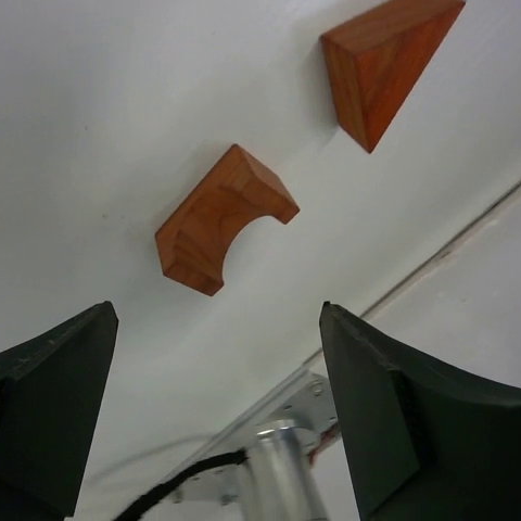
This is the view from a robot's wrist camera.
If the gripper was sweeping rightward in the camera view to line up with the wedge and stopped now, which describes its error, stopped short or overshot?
stopped short
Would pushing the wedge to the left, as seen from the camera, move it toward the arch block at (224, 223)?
yes
